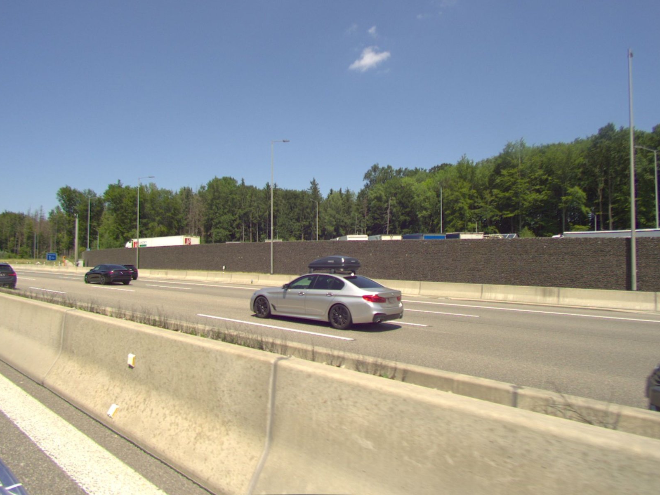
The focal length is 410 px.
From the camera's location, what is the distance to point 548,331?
11.7 meters

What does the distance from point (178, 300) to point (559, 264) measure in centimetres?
2023

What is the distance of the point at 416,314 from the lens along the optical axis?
9.44 m

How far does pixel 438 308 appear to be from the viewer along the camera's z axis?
915 centimetres

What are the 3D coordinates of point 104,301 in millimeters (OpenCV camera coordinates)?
(-9751, 2257, 17180)

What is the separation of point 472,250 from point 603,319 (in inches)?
451

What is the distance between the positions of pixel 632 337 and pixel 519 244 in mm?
14201

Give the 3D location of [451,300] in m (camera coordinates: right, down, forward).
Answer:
(2.60, 1.13, 9.10)

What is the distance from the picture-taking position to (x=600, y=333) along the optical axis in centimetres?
1162

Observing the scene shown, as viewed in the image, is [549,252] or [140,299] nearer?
[140,299]

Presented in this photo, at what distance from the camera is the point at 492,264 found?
25.6 m

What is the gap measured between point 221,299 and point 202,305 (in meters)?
3.34

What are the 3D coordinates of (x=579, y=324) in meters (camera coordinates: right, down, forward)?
(7.72, 2.34, 13.30)

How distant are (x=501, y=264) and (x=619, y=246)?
575 centimetres

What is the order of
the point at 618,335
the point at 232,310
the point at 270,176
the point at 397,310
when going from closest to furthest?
the point at 397,310
the point at 618,335
the point at 232,310
the point at 270,176

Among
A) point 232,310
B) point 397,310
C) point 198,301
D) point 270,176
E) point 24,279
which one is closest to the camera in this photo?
point 397,310

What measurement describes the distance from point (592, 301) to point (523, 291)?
9.36 feet

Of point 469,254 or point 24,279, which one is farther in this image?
point 469,254

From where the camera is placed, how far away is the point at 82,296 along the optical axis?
19222mm

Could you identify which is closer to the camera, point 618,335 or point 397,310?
point 397,310

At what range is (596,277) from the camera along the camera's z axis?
22.4 metres

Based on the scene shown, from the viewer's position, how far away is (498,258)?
83.2ft

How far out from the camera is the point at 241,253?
4009 cm
